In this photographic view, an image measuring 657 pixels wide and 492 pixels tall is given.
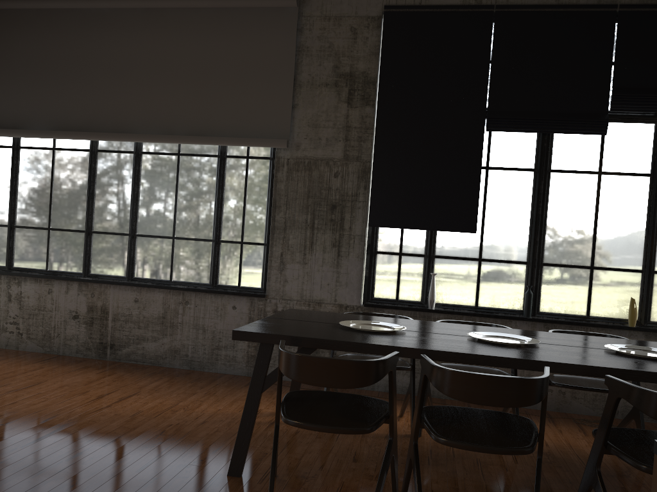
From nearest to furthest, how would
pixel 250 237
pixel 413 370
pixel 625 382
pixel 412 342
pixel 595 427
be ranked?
pixel 625 382
pixel 412 342
pixel 413 370
pixel 595 427
pixel 250 237

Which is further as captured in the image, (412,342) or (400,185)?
(400,185)

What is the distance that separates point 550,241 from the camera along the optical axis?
247 inches

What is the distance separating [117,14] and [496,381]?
6.45 meters

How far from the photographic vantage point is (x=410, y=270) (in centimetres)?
657

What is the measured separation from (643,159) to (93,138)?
6.33 meters

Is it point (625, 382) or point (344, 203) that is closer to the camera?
point (625, 382)

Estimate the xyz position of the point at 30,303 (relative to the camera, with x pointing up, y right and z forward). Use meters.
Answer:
(-0.50, -3.84, 7.32)

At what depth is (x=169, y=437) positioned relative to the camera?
15.0 ft

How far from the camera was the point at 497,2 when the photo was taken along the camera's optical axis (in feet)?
20.5

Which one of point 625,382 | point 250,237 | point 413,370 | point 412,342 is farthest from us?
point 250,237

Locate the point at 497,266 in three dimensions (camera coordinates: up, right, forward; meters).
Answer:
(-0.03, 1.90, 6.39)

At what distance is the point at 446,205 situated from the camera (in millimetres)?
6397

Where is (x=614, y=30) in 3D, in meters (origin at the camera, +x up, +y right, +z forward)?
(2.50, 3.05, 6.06)

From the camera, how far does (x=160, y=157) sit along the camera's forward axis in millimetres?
7084

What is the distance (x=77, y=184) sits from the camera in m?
7.29

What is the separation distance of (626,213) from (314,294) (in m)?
3.54

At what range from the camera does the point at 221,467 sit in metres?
4.01

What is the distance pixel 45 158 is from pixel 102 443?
4533 mm

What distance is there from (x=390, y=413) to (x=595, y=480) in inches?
48.6

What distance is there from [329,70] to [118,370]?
4284 millimetres

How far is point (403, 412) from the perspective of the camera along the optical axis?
5.53 m

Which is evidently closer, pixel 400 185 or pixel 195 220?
pixel 400 185
